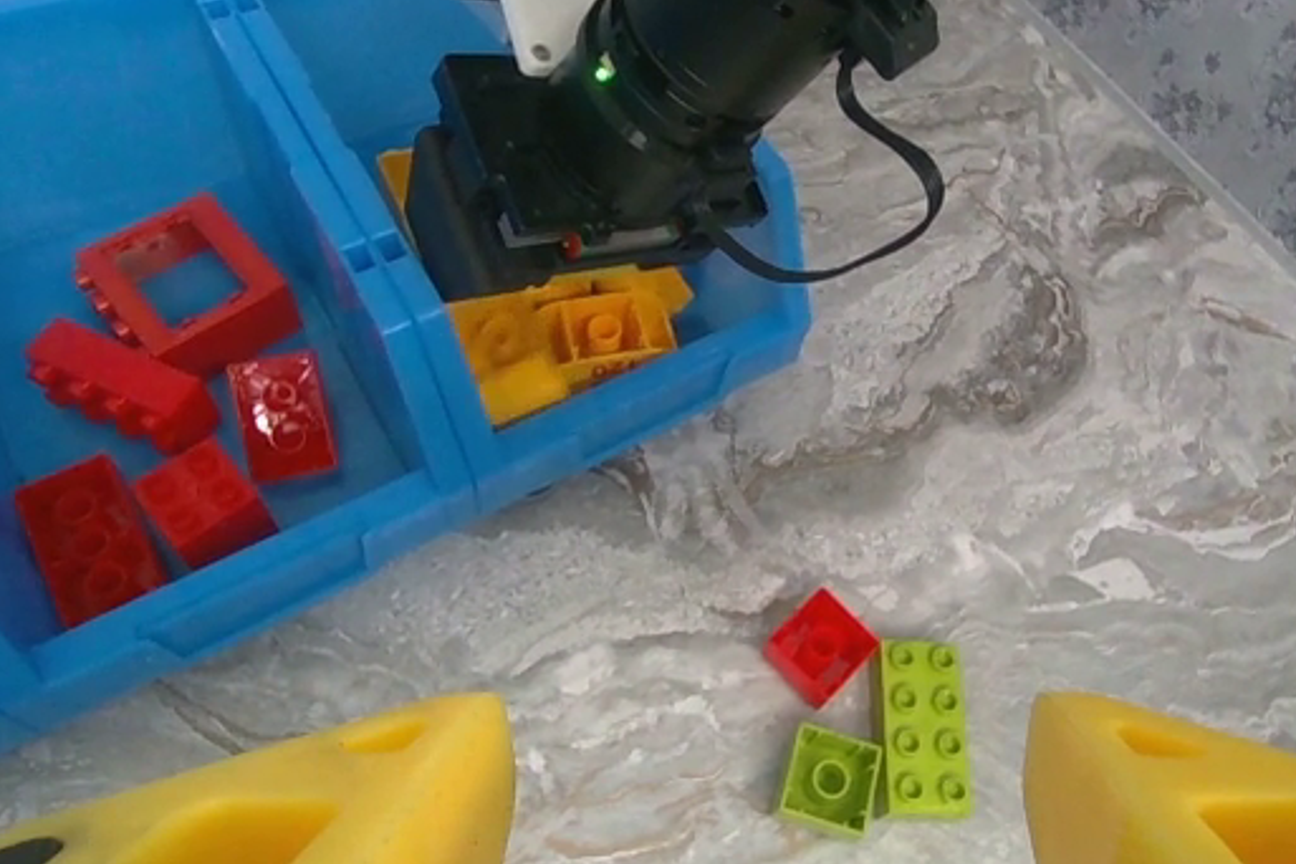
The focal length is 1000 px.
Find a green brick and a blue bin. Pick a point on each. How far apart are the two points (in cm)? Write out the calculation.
Green brick: at (920, 701), depth ≈ 37.6 cm
Blue bin: at (246, 72), depth ≈ 36.1 cm
Offset across the image ≈ 34.3 cm
Depth offset = 37.6 - 36.1 = 1.5 cm
Distance = √(offset across the image² + depth offset²) = √(34.3² + 1.5²) = 34.3 cm
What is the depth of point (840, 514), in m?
0.43
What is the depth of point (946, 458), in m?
0.46
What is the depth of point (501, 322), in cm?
41.3
